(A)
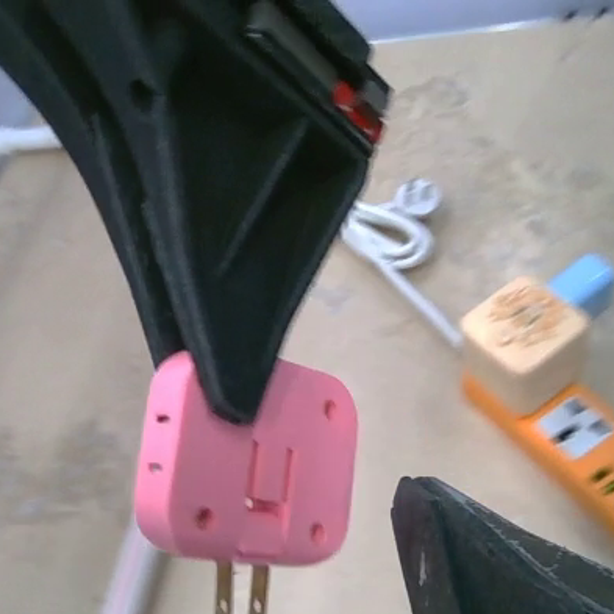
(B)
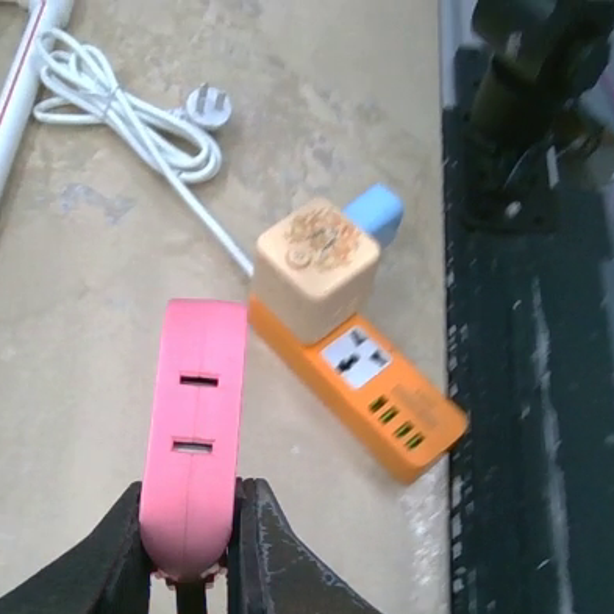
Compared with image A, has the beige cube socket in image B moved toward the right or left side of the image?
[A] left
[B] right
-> [A]
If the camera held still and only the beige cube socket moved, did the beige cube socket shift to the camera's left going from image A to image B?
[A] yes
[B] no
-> [A]
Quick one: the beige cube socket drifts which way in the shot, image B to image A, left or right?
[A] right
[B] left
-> [A]
